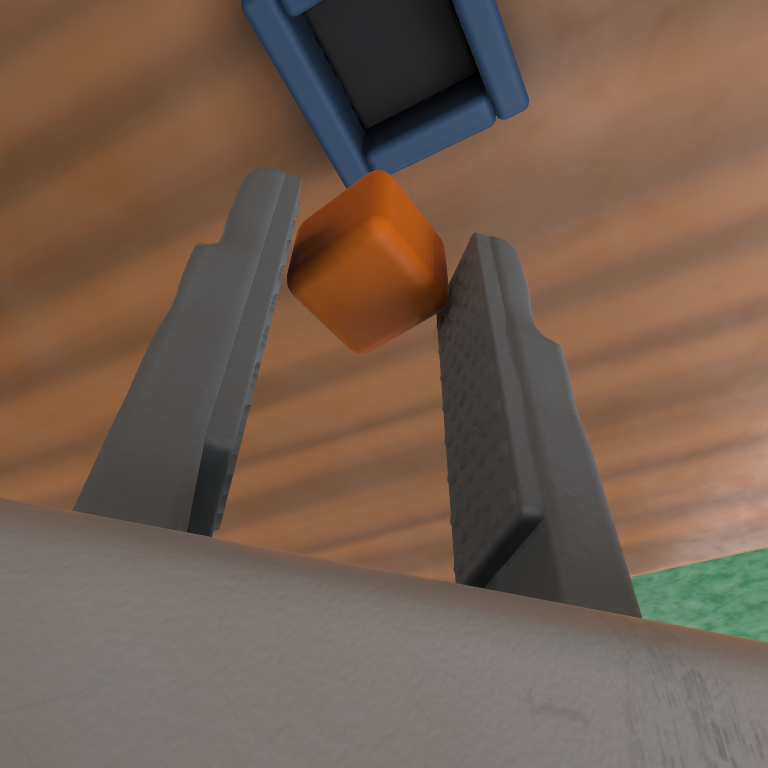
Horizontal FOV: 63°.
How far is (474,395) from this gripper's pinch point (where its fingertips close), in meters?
0.057

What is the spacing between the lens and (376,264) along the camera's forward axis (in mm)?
119

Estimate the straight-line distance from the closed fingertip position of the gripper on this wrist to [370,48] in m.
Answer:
0.111

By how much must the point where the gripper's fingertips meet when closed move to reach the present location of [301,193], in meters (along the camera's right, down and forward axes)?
(-0.034, -0.045, 0.126)

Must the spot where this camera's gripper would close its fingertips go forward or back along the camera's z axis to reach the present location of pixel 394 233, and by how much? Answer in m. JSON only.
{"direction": "back", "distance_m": 0.025}

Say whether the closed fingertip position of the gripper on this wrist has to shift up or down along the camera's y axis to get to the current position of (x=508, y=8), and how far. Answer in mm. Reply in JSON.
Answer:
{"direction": "up", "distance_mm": 95}

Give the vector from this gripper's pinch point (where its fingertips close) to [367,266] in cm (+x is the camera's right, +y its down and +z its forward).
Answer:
(-0.1, 1.4, -2.2)

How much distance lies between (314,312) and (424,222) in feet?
0.103

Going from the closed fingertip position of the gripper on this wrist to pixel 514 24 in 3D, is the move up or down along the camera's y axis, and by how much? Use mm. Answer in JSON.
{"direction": "up", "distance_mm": 91}

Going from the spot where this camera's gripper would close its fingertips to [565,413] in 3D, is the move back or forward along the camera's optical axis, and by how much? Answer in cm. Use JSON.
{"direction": "back", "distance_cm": 4.8}

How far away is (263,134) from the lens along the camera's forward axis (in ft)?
0.823

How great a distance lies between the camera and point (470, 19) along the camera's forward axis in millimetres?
195

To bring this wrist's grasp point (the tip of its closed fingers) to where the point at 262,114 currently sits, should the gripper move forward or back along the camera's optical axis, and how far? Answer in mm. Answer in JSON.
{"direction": "forward", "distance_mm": 104}

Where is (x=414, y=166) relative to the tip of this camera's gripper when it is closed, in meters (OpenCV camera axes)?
(0.014, -0.053, 0.117)

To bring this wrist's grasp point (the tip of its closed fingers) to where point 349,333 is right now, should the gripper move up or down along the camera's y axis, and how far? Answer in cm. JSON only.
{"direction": "down", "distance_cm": 2.6}

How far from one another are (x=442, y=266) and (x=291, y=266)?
0.103 ft

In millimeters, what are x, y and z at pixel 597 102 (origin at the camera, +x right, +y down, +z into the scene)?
(82, -108, 239)

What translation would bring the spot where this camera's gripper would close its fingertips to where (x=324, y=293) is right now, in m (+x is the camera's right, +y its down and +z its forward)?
(-0.010, 0.019, -0.017)

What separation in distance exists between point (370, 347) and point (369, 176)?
35 mm

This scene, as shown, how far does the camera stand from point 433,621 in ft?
0.159
